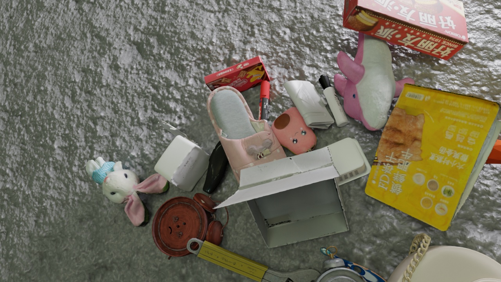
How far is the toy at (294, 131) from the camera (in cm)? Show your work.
Edges: (281, 114), (308, 151)
Actual size parallel to the image plane ≈ 9.8 cm
Size in pixels = √((308 - 281)² + (151 - 114)²) = 46 px
Focal length ≈ 360 px
Depth = focal length · actual size / size in pixels = 360 · 9.8 / 46 = 76.7 cm
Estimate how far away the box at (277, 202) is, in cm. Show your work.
Edges: (220, 204), (338, 174)
Actual size parallel to the image plane ≈ 18.9 cm
Size in pixels = √((338 - 220)² + (204 - 174)²) = 122 px
Depth = focal length · actual size / size in pixels = 360 · 18.9 / 122 = 55.8 cm
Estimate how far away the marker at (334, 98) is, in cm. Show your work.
Edges: (321, 74), (343, 126)
Actual size parallel to the image plane ≈ 12.1 cm
Size in pixels = √((343 - 321)² + (126 - 74)²) = 56 px
Depth = focal length · actual size / size in pixels = 360 · 12.1 / 56 = 77.8 cm
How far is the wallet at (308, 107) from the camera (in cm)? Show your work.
Edges: (296, 80), (325, 128)
Actual size parallel to the image plane ≈ 11.9 cm
Size in pixels = √((325 - 296)² + (128 - 80)²) = 56 px
Depth = focal length · actual size / size in pixels = 360 · 11.9 / 56 = 76.5 cm
